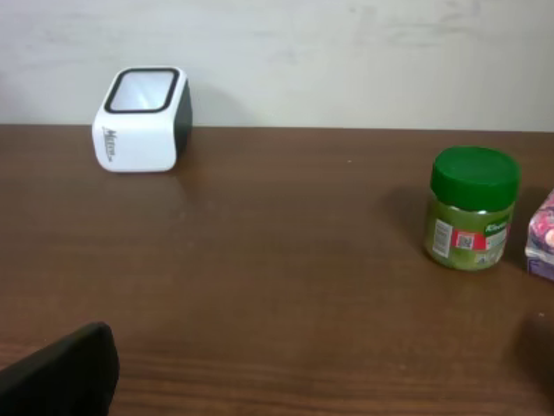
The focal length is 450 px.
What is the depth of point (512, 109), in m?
0.61
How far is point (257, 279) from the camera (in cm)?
35.9
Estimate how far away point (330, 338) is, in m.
0.31
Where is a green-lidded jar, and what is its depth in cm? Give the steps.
Pixel: (475, 179)
Endpoints: (460, 269), (480, 148)
Apparent size = √((480 − 460)² + (269 − 148)²) = 123 px
True size ≈ 9.8 cm
Distance from the camera = focal length × true size / apparent size = 450 × 9.8 / 123 = 35.9 cm
